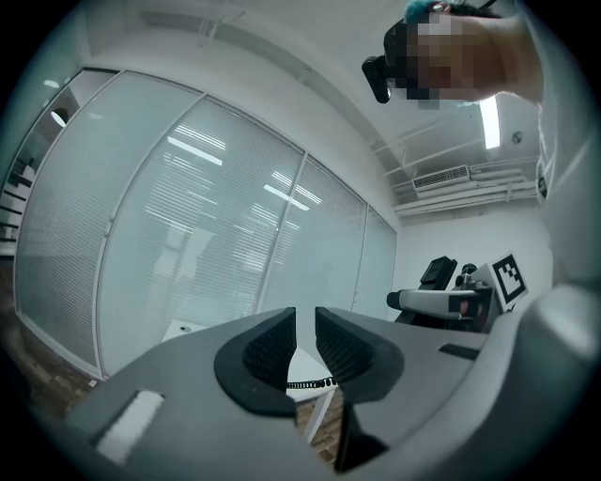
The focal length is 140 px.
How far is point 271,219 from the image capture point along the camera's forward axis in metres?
1.045

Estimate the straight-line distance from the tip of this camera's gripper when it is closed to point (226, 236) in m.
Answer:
0.905

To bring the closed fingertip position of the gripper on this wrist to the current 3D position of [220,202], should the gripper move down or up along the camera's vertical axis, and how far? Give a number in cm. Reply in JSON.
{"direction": "up", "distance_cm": 30.3}

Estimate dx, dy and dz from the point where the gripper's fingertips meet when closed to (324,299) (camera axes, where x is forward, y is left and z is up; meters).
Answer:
(1.151, -0.208, -0.499)

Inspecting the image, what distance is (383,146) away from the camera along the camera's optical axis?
6.108 ft

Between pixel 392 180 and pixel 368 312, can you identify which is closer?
pixel 368 312

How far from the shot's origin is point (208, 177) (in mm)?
798

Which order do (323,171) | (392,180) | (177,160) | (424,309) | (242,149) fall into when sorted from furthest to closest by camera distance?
1. (392,180)
2. (323,171)
3. (242,149)
4. (177,160)
5. (424,309)

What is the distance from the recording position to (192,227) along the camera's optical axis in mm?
742

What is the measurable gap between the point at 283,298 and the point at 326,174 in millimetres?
1257

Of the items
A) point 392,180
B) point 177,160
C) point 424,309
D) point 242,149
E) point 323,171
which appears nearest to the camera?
point 424,309

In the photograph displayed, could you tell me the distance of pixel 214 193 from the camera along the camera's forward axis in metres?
0.823

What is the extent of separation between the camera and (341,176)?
57.98 inches

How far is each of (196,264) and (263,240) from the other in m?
0.468

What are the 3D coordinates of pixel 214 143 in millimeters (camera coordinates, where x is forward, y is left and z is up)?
(808, 623, 699)

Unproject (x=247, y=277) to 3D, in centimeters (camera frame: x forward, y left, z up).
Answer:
(92.5, 37.1, -25.7)

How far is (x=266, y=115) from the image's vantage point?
1024mm

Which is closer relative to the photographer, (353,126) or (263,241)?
(263,241)

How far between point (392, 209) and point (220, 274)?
2.682 m

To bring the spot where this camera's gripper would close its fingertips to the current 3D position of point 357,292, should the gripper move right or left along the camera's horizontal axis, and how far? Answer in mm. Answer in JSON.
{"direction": "right", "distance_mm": 644}

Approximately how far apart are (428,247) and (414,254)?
259 millimetres

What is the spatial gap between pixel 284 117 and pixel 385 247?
7.027 ft

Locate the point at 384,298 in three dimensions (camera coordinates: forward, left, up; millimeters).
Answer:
(1940, -1299, -907)

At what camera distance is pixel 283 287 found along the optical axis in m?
1.045

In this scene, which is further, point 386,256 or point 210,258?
point 386,256

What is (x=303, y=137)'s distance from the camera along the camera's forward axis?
1243mm

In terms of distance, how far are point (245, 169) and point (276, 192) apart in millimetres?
290
